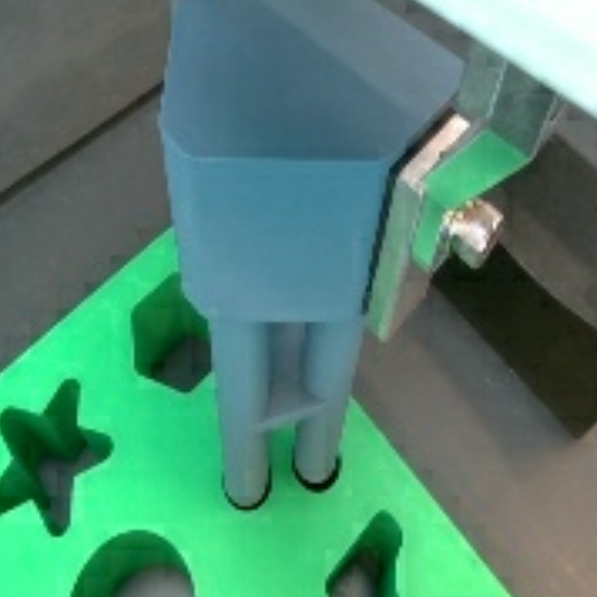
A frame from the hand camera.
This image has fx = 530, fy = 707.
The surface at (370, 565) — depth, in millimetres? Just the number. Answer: 258
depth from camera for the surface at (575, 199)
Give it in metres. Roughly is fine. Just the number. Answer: 0.35
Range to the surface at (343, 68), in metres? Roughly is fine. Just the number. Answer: 0.14
